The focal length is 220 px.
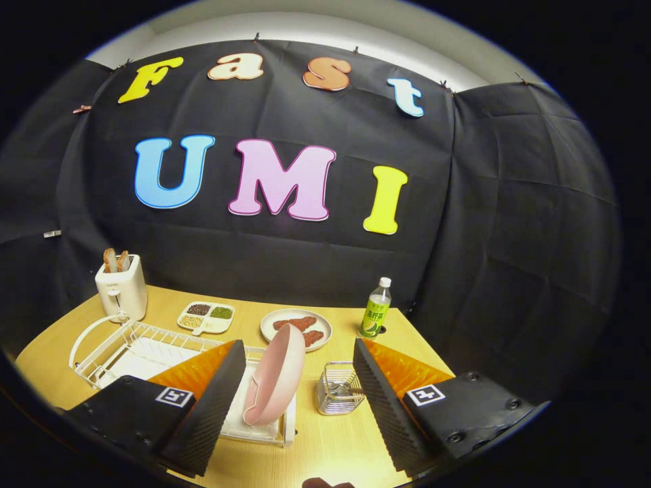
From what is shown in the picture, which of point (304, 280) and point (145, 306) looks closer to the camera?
point (145, 306)

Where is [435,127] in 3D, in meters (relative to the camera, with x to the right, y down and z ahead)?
(0.546, -0.650, 0.838)

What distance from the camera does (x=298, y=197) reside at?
73.8cm

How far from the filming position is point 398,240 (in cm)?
90.0

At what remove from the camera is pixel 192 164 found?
24.01 inches

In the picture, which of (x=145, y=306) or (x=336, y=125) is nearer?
(x=145, y=306)

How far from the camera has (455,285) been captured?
0.893 meters

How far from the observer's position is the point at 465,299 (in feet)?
2.733

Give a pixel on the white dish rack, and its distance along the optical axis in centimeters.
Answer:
(135, 346), 32.7 centimeters

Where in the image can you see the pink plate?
(275, 383)

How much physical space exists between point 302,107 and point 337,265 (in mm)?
701

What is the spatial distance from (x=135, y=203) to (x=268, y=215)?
0.513m

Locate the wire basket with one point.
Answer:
[338,388]

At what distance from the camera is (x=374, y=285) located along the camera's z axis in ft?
2.998

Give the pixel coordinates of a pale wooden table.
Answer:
(331, 440)

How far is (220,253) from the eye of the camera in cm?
71.0

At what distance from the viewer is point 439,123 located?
0.841 meters

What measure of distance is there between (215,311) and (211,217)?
1.161ft

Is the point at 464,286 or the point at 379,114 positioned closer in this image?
the point at 379,114

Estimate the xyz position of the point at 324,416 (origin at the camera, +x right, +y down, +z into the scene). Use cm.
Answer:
(1.0, 35.7, 28.4)

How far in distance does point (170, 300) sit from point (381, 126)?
1.087 m

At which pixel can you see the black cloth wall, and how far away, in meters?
(284, 257), 0.776 meters
